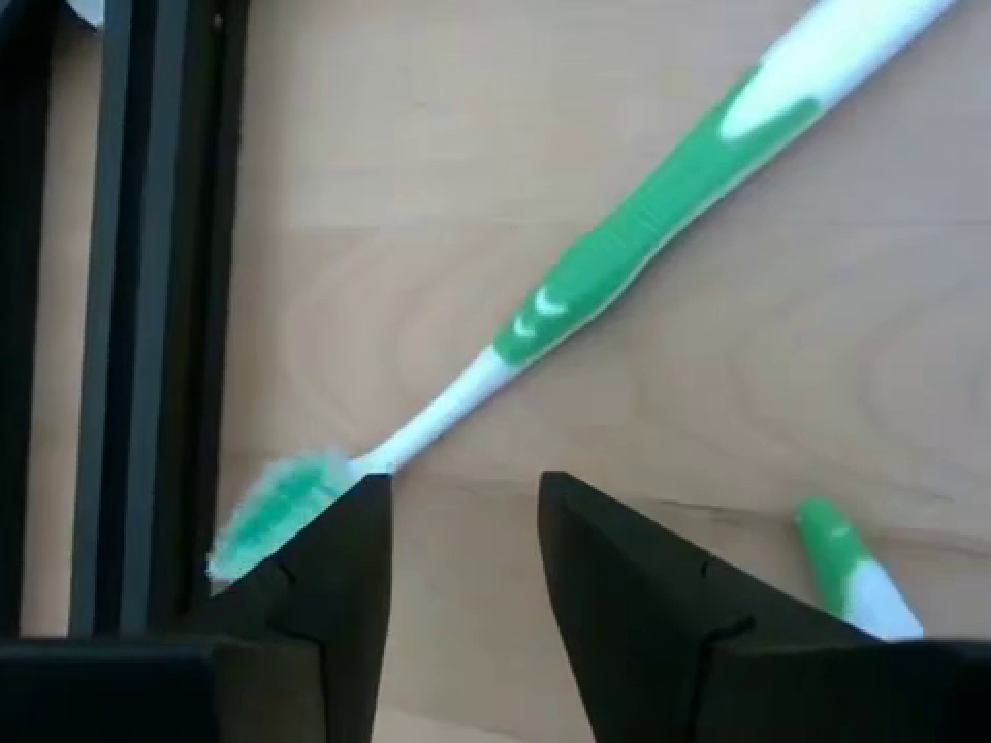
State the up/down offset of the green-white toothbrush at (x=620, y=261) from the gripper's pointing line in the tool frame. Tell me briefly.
Should be 3.5 cm up.
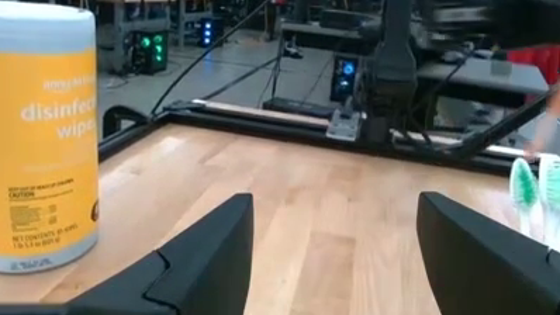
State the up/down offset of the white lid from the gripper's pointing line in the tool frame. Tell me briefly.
Should be 1.5 cm up.
